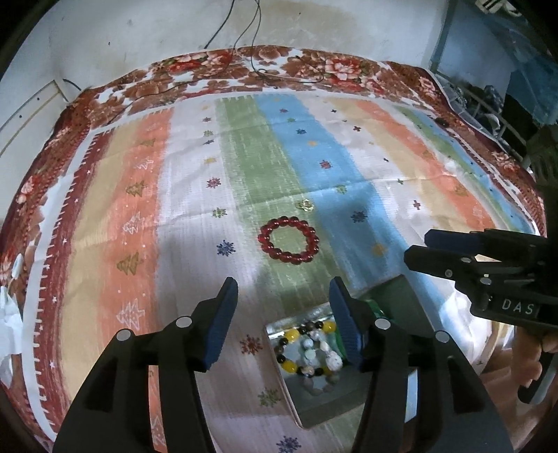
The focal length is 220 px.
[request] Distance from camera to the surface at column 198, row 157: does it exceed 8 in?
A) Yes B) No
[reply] A)
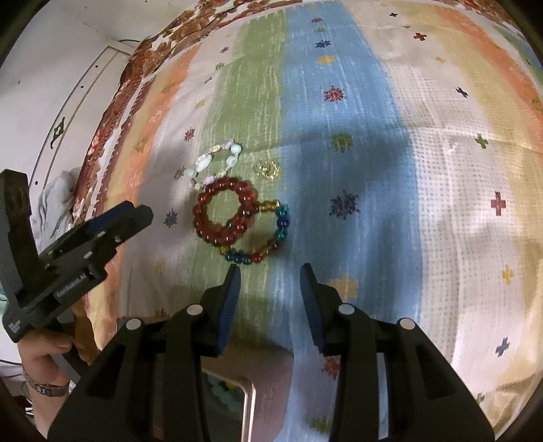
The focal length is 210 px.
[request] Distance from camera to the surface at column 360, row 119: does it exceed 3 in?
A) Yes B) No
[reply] A)
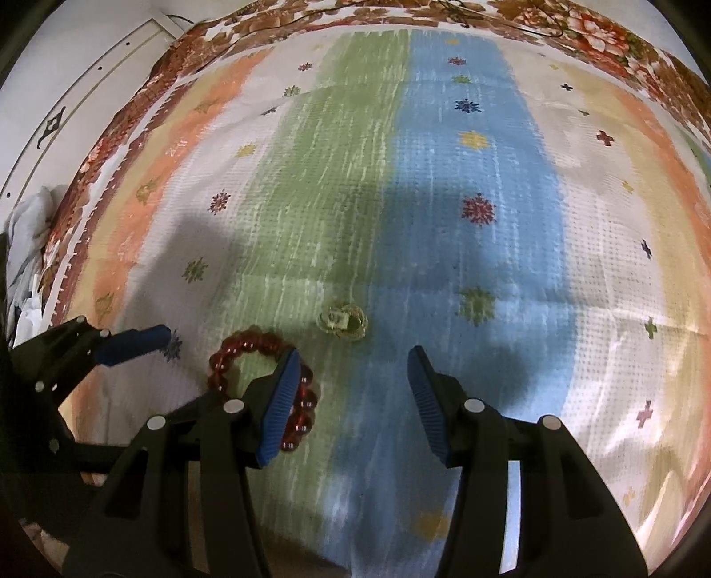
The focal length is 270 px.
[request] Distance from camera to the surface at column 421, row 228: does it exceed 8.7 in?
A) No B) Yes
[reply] A)
